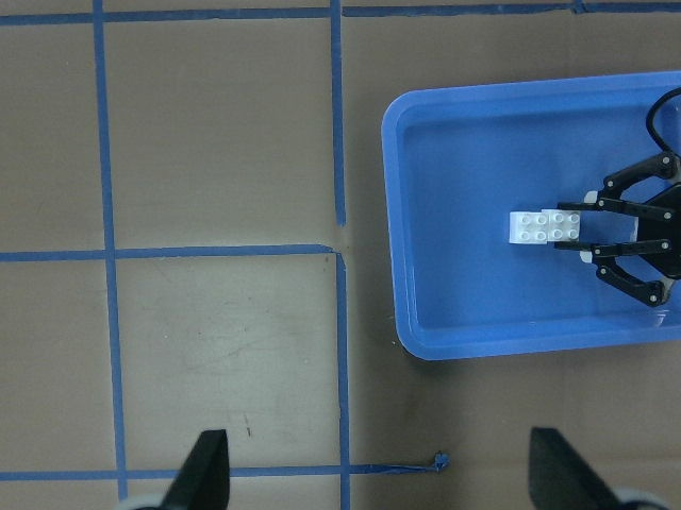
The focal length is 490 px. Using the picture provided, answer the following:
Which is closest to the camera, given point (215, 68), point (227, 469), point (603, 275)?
point (227, 469)

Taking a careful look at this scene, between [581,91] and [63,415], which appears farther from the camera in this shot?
[63,415]

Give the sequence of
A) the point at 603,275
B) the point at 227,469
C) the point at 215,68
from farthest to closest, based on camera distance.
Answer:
the point at 215,68 > the point at 603,275 > the point at 227,469

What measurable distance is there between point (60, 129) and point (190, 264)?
19.2 centimetres

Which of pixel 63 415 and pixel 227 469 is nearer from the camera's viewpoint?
pixel 227 469

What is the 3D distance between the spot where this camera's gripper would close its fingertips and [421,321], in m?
0.367

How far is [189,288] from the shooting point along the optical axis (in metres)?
0.518

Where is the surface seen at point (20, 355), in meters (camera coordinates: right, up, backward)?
(-0.342, -0.104, -0.522)

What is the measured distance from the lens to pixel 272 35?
502 millimetres

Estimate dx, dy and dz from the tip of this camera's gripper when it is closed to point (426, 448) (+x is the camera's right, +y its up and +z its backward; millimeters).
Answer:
(77, -149, -370)

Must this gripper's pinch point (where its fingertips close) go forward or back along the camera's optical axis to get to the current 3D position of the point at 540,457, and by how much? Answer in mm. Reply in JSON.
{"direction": "back", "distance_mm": 23}

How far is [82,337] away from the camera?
0.521 metres

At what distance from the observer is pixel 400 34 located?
1.650ft

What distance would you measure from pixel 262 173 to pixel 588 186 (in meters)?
0.340

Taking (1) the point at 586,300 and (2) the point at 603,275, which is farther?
(1) the point at 586,300

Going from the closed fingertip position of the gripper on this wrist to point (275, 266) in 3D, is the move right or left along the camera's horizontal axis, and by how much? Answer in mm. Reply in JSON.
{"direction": "left", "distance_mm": 84}

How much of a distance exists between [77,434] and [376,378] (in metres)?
0.326

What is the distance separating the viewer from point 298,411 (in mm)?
528

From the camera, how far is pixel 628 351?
525 millimetres

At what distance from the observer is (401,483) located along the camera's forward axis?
533mm

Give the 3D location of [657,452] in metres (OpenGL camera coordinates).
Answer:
(0.340, -0.212, -0.533)

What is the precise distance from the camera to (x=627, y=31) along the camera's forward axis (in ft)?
1.652

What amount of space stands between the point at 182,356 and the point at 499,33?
18.50 inches

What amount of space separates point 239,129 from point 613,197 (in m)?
0.369

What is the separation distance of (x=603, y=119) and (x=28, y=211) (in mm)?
603

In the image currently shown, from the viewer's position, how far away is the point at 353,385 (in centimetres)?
52.6

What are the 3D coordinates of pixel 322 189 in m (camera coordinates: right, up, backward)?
(-0.021, 0.070, -0.513)
